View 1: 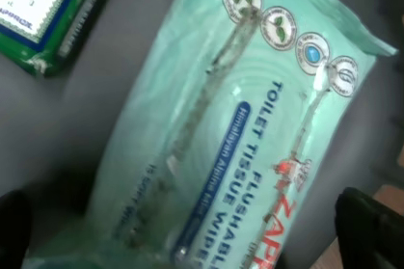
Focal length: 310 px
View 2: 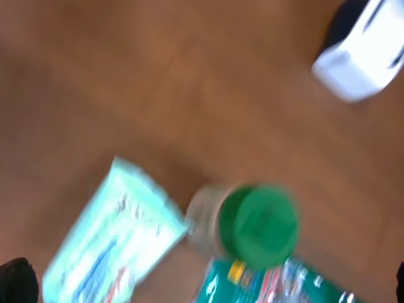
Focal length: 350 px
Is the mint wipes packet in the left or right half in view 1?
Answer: Right.
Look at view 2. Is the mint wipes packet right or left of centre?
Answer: Left.
